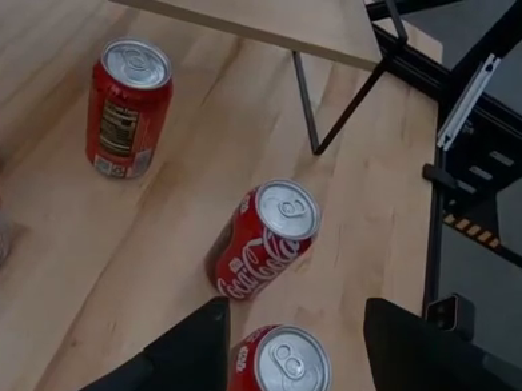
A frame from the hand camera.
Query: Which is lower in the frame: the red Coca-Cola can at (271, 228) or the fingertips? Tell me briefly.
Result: The fingertips are lower in the frame.
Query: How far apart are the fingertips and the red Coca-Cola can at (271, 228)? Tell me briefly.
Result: It's 21.2 centimetres.
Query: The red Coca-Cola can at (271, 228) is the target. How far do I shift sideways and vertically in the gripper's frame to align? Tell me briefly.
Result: Shift 0.3 centimetres to the left and 4.3 centimetres down.
